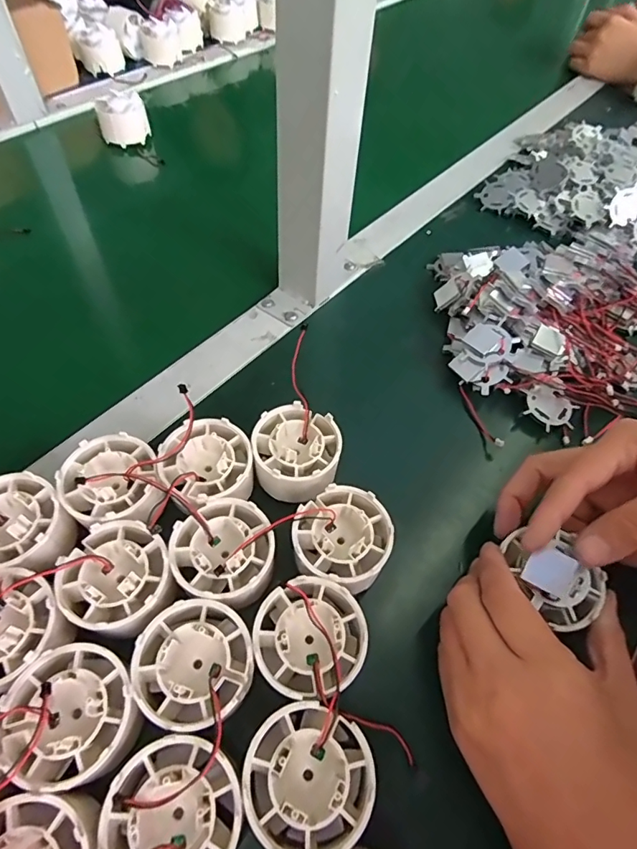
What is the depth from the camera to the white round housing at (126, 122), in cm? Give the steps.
Edges: (111, 91), (125, 148)
Actual size across the view ≈ 6.5 cm
Apparent size = sqrt((125 - 111)^2 + (148 - 91)^2) = 59 px
Focal length ≈ 470 px
Depth = focal length * actual size / apparent size = 470 * 6.5 / 59 = 51.8 cm
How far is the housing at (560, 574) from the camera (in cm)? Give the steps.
Edges: (514, 530), (589, 626)
Actual size across the view ≈ 6.1 cm
Apparent size = sqrt((589 - 514)^2 + (626 - 530)^2) = 122 px
Depth = focal length * actual size / apparent size = 470 * 6.1 / 122 = 23.5 cm
